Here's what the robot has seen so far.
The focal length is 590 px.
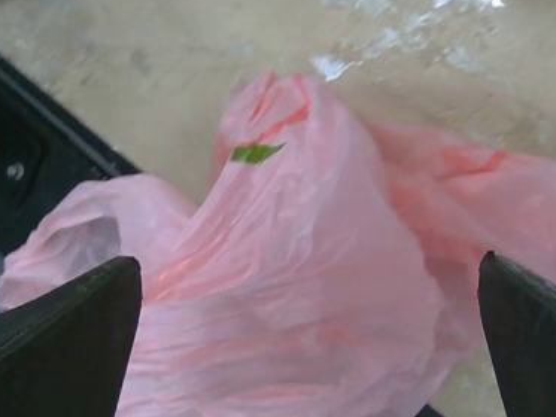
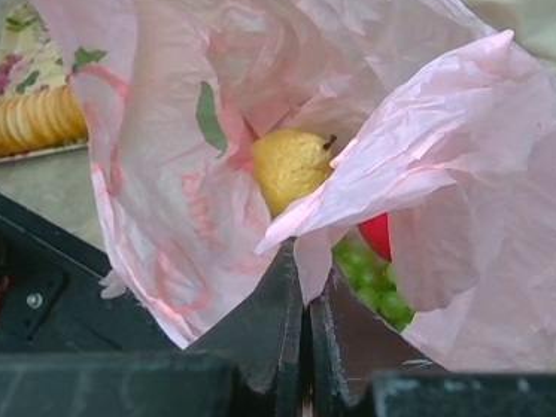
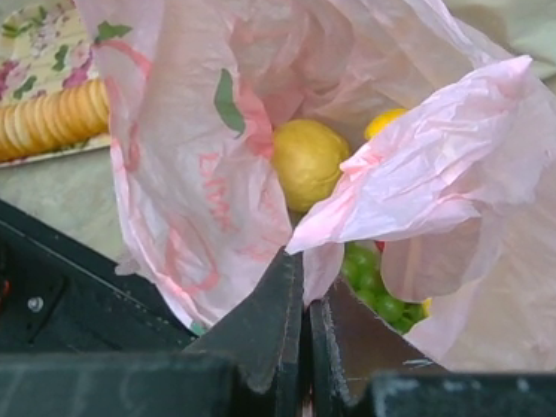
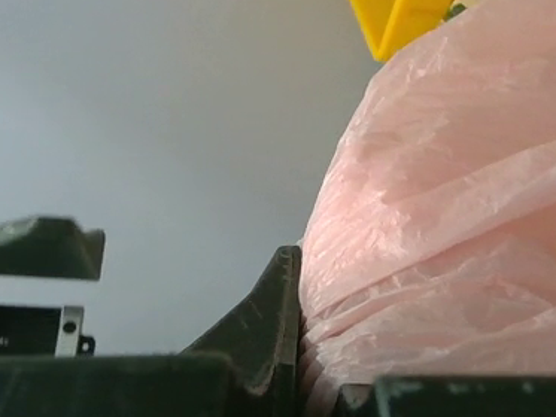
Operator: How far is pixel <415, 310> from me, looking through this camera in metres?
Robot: It's 0.094 m away.
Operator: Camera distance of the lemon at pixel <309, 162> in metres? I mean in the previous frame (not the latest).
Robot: 0.422 m.
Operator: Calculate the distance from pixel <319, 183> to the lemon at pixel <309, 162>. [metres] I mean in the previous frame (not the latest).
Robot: About 0.026 m, straight-line.
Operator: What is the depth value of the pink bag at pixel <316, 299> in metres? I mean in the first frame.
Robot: Looks like 0.195 m.
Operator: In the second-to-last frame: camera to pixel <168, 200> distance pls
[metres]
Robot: Maybe 0.380 m.
